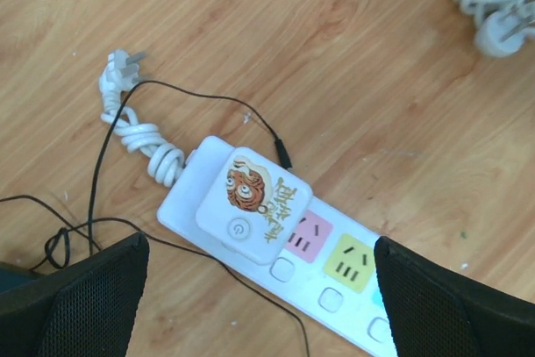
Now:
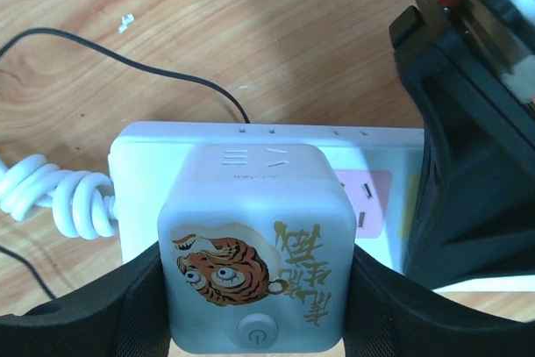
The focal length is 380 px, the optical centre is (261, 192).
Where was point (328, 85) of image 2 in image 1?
[372, 120]
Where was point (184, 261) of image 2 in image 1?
moved
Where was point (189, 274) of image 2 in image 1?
moved
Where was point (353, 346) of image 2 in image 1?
on the gripper
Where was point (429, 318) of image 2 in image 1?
on the gripper
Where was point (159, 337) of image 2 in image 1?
on the gripper
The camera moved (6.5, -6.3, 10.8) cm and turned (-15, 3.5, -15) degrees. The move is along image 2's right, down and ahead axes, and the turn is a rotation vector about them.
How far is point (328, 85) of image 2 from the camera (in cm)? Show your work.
In image 1: (372, 120)
Lens distortion: small
Without the rotation = (372, 120) rotated by (15, -3.5, 15) degrees = (384, 44)
Disparity in x = 384 - 328 = 56 px
Pixels from centre = 384 - 261 = 123 px
Depth = (focal length × move right - pixels from centre × move ahead) / disparity = (380 × 6.5 - 123 × 10.8) / 56 = (2470 - 1328.4) / 56 = 1141.6 / 56 = 20.4 cm
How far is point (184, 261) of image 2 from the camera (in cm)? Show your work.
In image 1: it moved, so can't triangulate
Estimated depth ≈ 10.9 cm
